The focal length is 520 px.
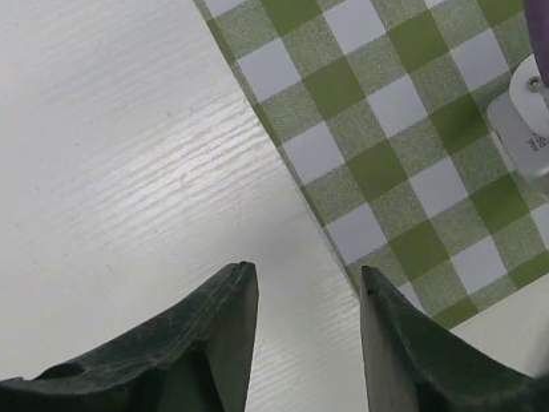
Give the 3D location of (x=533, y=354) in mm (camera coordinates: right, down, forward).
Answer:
(143, 82, 273)

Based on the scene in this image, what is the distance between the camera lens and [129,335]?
0.309ft

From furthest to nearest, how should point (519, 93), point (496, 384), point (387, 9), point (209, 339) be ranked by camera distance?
1. point (387, 9)
2. point (519, 93)
3. point (209, 339)
4. point (496, 384)

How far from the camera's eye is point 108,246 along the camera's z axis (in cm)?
27.5

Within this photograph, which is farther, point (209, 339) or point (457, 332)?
point (457, 332)

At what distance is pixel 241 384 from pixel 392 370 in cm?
5.7

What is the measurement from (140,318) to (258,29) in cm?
16.1

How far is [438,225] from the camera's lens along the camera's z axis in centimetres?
27.0

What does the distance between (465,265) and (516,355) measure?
2.33 inches

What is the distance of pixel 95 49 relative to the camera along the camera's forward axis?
0.269 metres

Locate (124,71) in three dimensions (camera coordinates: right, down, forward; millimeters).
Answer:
(-75, -68, 269)

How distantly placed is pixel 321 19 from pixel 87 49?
11.8 centimetres

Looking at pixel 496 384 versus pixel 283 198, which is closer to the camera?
pixel 496 384

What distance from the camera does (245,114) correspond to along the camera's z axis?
0.884ft

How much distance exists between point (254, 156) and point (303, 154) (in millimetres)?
25

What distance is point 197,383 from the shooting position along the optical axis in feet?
0.284

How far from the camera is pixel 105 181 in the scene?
273 millimetres

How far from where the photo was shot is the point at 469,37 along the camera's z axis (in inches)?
10.39

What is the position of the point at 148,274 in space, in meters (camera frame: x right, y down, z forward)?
(-0.065, 0.036, 0.276)

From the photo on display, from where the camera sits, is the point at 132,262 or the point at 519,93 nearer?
the point at 519,93

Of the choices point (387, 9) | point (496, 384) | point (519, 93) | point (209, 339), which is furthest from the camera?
point (387, 9)

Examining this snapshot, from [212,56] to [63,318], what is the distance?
155 mm

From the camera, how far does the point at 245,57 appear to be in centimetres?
26.8
